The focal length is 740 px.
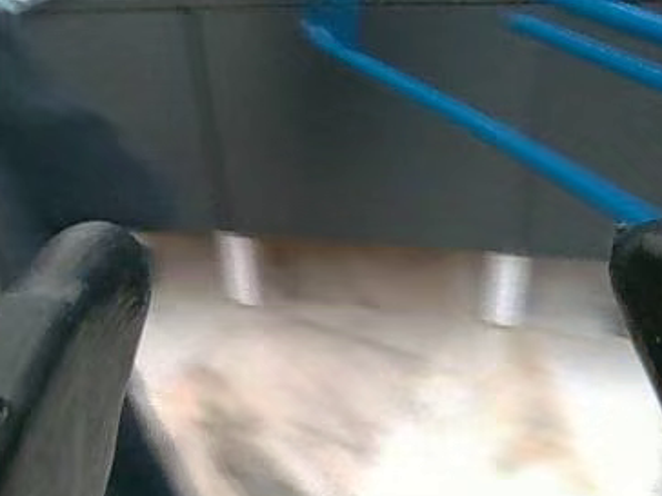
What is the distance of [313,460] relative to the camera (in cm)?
97.6

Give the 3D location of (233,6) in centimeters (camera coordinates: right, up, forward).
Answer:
(-10.8, 26.9, 79.3)

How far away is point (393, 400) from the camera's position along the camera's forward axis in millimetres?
1043

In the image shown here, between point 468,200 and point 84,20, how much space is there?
0.50 meters

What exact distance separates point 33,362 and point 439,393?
1.02 m

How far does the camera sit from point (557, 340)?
1111mm

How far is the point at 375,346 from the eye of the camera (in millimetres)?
1124

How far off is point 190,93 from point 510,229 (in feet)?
1.39

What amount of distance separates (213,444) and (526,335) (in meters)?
0.48

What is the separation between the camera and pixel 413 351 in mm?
1111

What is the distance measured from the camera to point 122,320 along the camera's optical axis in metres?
0.09

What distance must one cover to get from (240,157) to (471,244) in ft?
1.01

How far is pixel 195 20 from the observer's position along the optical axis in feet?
2.65

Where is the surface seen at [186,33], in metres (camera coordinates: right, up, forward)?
(-0.165, 0.246, 0.817)

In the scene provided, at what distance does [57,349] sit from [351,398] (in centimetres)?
100.3

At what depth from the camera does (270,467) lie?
971mm

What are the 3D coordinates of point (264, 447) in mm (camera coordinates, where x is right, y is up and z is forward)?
(-90, -267, 996)

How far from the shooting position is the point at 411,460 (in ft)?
3.18
